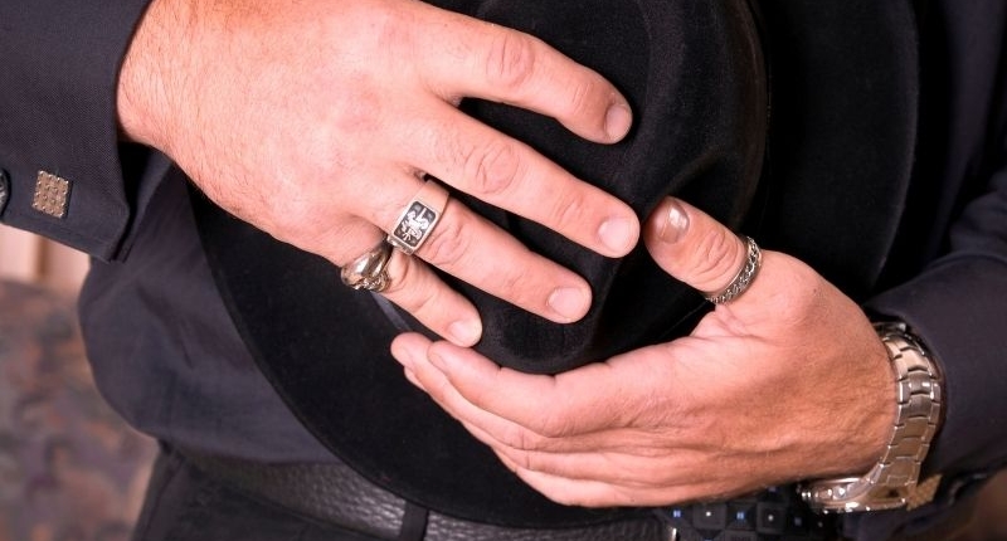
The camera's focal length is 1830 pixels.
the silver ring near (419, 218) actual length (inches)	0.9
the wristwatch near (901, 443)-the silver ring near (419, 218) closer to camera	silver ring
